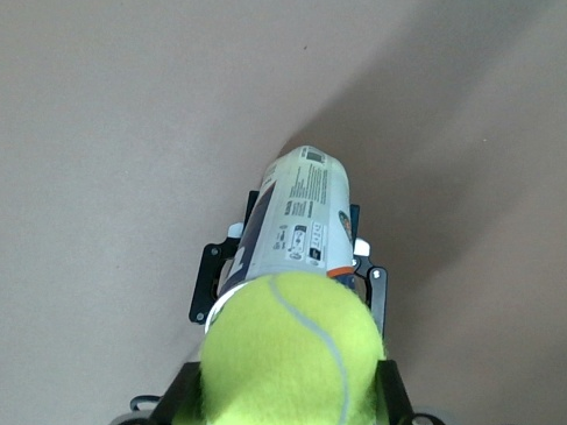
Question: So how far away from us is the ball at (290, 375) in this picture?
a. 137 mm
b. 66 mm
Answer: a. 137 mm

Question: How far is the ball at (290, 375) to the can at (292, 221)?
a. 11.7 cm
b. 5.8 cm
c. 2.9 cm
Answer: a. 11.7 cm

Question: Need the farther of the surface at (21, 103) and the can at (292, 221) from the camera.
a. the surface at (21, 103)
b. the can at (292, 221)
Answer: a. the surface at (21, 103)

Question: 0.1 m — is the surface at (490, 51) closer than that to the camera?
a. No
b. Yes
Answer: a. No

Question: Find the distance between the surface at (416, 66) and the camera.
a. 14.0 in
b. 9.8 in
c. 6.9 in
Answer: a. 14.0 in

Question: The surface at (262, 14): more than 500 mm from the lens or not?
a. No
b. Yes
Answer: a. No

